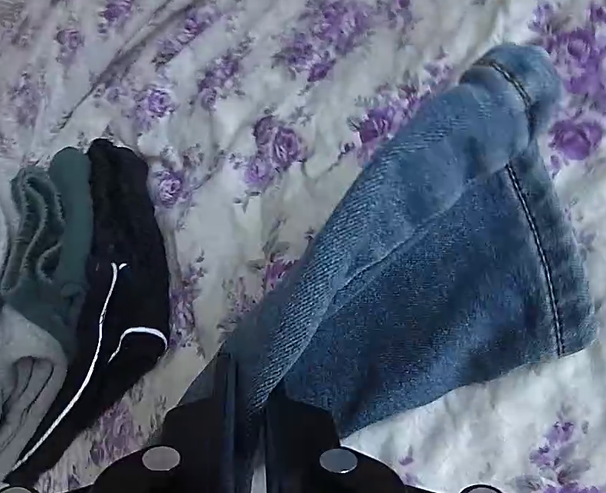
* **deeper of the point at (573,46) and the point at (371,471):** point at (573,46)
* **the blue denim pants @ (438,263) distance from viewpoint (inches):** 6
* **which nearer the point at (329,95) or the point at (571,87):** point at (571,87)
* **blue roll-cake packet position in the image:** No blue roll-cake packet in this image
